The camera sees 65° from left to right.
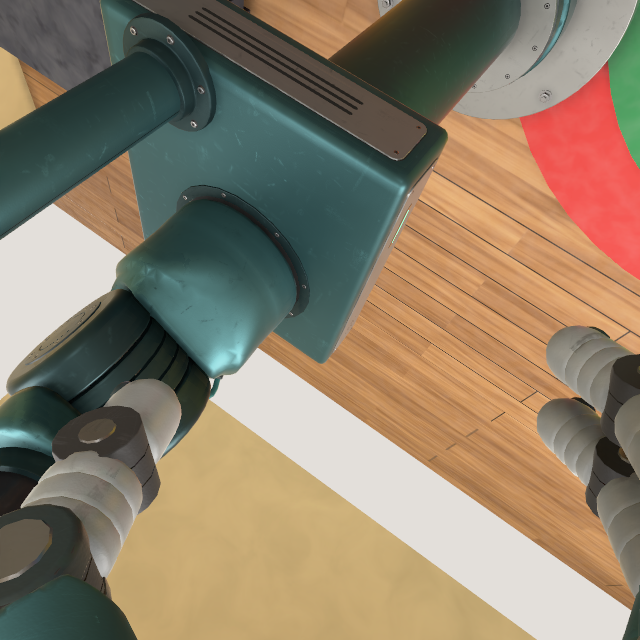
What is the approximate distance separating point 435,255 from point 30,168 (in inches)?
52.09

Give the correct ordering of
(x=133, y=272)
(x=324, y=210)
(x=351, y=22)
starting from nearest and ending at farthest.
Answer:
(x=324, y=210)
(x=133, y=272)
(x=351, y=22)

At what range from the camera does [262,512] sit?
3.673 metres

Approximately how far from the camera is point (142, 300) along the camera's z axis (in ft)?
1.432

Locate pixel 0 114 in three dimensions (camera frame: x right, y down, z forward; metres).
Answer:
(-1.350, -0.868, 2.139)

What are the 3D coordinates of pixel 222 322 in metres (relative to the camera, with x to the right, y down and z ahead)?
(-0.088, 0.002, 0.457)

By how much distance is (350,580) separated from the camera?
11.693 feet

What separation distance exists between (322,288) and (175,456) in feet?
11.742

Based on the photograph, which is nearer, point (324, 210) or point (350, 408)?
point (324, 210)

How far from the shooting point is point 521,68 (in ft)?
2.920

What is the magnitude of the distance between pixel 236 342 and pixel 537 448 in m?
1.787

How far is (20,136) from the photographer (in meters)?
0.314

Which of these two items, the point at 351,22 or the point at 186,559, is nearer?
the point at 351,22

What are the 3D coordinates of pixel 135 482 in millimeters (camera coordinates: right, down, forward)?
(-42, 37, 115)

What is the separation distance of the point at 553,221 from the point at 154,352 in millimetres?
1098

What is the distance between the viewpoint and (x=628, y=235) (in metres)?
1.137

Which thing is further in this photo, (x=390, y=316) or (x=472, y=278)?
(x=390, y=316)

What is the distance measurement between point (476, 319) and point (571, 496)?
0.970 meters

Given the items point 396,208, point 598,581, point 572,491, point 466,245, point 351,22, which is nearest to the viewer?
point 396,208

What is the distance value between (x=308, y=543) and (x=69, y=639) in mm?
3881

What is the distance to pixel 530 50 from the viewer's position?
2.828 ft

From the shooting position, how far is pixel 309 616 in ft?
11.194

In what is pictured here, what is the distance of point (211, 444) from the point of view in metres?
3.838
